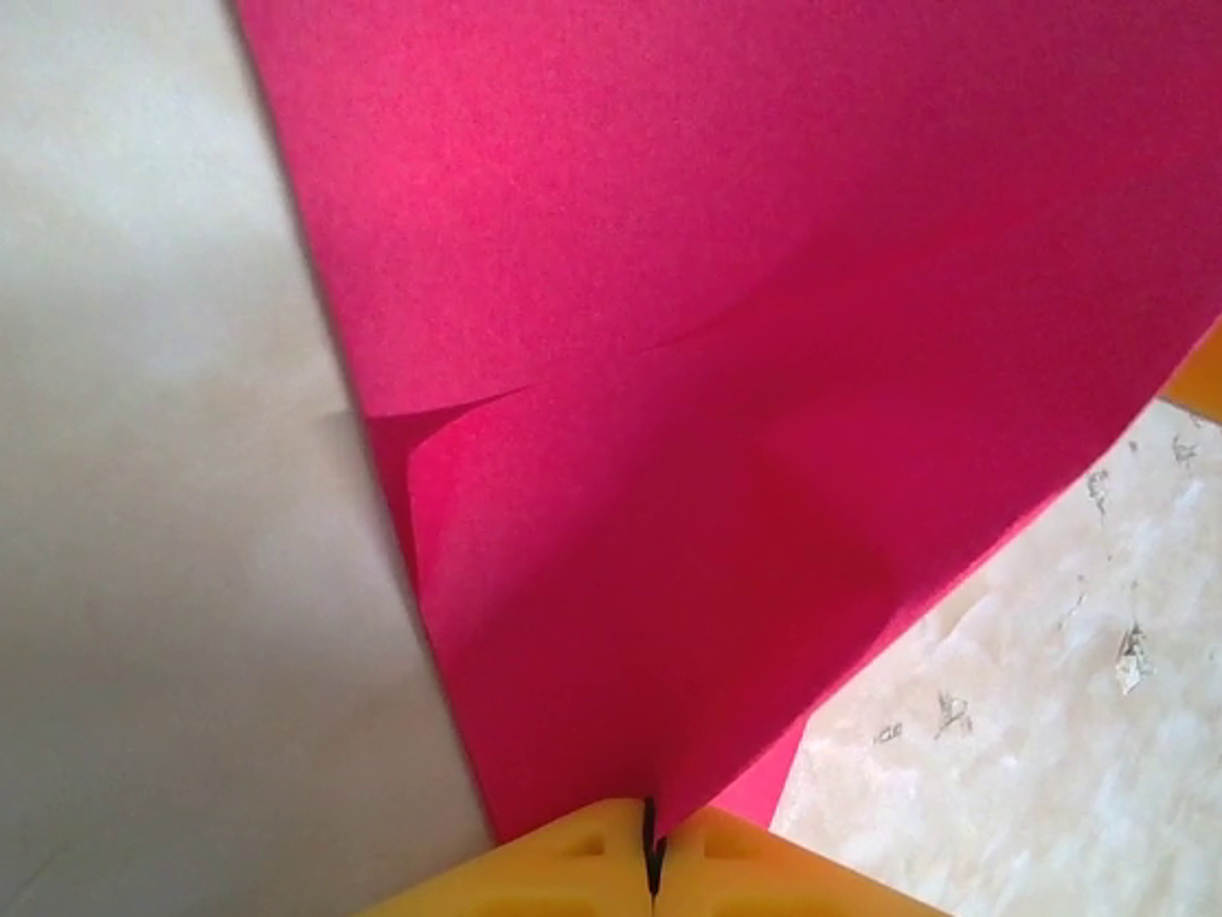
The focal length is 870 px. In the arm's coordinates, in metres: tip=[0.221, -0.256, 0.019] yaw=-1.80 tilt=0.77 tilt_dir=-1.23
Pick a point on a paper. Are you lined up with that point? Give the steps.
Paper: pixel (795, 393)
Spot straight below the gripper: (617, 828)
Offset right in the picture ~ 0.016 m
Offset up in the picture ~ 0.050 m
Picture right, in the arm's axes = (cos(yaw), sin(yaw)) = (cos(-1.80), sin(-1.80)) = (-0.227, -0.974)
Picture up, in the arm's axes = (-sin(yaw), cos(yaw)) = (0.974, -0.227)
Move = offset right * picture right + offset up * picture up = 0.016 * (-0.227, -0.974) + 0.050 * (0.974, -0.227) = (0.045, -0.027) m
New position = tip + move = (0.221, -0.256) + (0.045, -0.027) = (0.266, -0.283) m
Distance to move = sqrt(0.045**2 + (-0.027)**2) = 0.052 m
Lined up (within 0.02 m)? 0.052 >= 0.02, so no
